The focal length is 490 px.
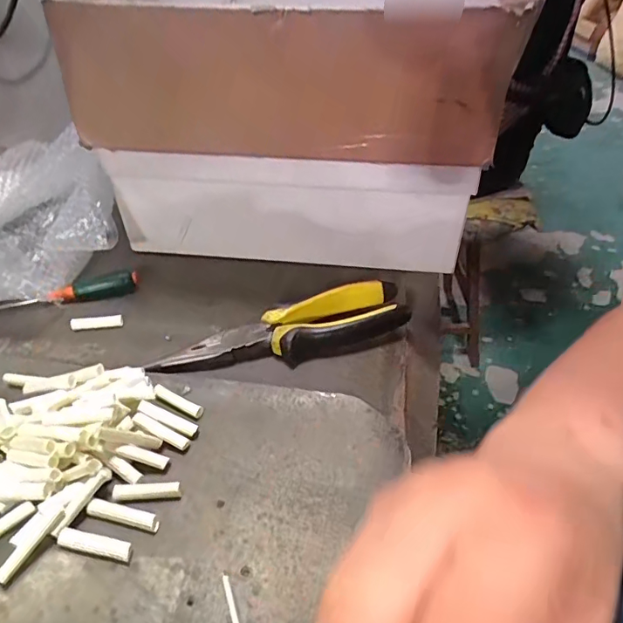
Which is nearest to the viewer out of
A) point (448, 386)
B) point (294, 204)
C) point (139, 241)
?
point (294, 204)

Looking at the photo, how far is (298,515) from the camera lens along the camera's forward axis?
0.260m

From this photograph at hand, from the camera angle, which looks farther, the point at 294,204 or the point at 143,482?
the point at 294,204

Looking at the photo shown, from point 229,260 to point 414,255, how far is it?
0.164 metres

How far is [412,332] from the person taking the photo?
0.374 meters

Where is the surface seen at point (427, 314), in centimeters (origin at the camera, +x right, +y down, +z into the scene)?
(9.5, 0.3, 40.1)

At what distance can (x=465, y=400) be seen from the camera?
4.354ft

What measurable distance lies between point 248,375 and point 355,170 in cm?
16.1

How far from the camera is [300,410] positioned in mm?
310

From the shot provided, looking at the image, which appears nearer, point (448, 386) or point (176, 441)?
point (176, 441)

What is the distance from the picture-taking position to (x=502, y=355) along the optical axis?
1.438 metres

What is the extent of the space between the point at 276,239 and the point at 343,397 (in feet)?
0.537

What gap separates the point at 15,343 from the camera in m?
0.366

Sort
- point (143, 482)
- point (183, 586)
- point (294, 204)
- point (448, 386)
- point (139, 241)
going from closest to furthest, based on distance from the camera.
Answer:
point (183, 586)
point (143, 482)
point (294, 204)
point (139, 241)
point (448, 386)

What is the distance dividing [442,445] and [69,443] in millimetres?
1095

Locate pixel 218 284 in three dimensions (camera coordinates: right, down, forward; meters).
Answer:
(-0.080, -0.023, 0.422)

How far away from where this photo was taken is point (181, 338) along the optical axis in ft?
1.194

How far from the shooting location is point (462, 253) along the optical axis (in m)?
1.550

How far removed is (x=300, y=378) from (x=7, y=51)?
1.706ft

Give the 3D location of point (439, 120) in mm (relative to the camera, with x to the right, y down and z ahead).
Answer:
(77, -114, 294)

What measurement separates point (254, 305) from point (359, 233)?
104 mm

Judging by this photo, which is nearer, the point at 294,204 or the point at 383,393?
the point at 383,393

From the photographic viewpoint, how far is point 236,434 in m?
0.298
